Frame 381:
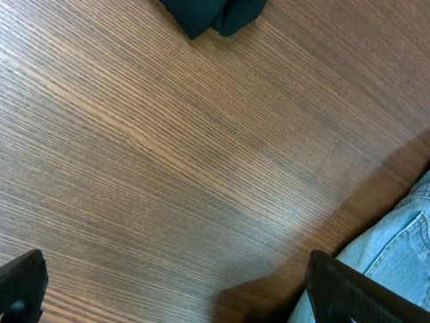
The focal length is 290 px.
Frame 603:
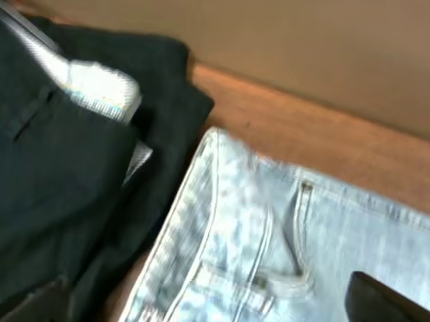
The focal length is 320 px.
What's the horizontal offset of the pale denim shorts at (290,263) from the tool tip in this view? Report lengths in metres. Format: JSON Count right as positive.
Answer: {"right_m": 0.061}
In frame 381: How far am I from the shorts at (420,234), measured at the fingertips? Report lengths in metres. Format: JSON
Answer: {"value_m": 0.299}
